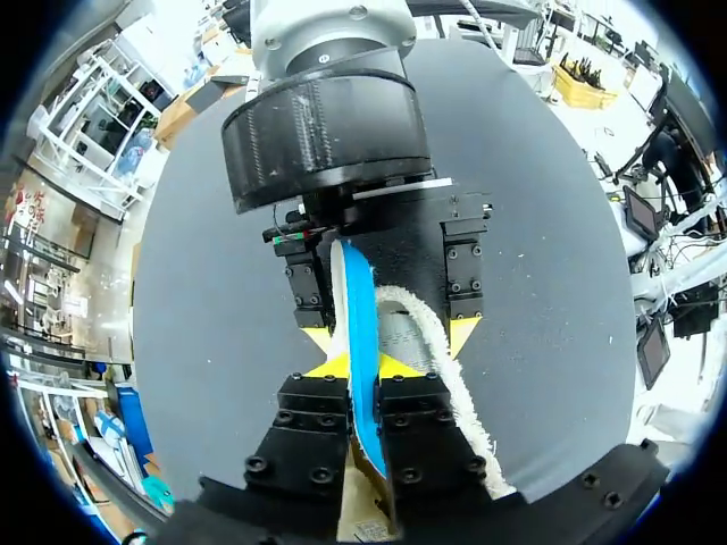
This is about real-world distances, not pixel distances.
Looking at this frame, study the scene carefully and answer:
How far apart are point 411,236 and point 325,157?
153 mm

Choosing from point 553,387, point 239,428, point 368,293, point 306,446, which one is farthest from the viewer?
point 239,428

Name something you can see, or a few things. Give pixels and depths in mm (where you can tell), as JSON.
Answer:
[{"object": "fleece collar", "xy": [454, 392]}, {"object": "blue insole", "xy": [360, 308], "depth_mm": 96}]

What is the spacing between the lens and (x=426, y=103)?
22.9cm

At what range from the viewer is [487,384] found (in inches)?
5.88

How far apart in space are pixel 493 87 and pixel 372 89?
316mm

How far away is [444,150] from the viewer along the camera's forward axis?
0.677 ft

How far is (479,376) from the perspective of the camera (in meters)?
0.152

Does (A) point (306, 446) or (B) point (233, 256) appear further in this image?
(B) point (233, 256)

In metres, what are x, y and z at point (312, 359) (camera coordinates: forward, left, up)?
(0.181, 0.043, -0.075)

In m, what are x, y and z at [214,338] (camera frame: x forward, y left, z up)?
(0.206, 0.158, -0.075)

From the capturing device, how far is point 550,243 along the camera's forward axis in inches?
6.46

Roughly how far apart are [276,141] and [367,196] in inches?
2.67

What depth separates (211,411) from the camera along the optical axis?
0.609 ft

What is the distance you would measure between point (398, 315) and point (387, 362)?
0.059 m

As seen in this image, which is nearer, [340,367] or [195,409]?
[340,367]

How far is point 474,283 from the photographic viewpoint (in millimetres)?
125

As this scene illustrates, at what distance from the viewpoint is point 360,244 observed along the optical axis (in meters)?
0.198
